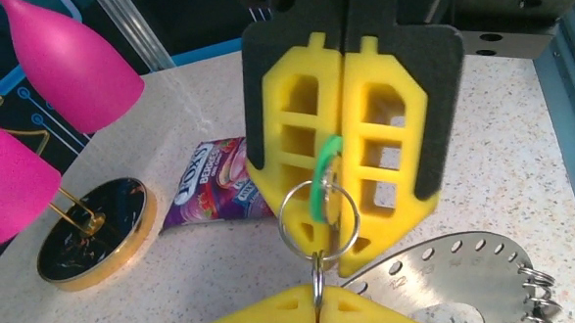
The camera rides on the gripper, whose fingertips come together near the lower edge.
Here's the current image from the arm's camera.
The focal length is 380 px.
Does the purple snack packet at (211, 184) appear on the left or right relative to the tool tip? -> Left, as far as I can tell.
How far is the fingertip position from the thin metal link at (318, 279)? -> Something like 0.9 centimeters.
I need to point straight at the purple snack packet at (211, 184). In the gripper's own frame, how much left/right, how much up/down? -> Move the gripper 12.0 centimeters left and 13.5 centimeters down.
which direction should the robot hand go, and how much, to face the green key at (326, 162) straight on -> I'd say 0.2 centimeters right and 3.1 centimeters up.
